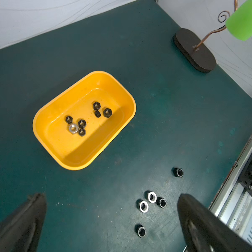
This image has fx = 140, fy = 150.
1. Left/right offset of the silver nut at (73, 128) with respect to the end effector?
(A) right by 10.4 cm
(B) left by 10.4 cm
(B)
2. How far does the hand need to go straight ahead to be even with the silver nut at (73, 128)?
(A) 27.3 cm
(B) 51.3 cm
(A)
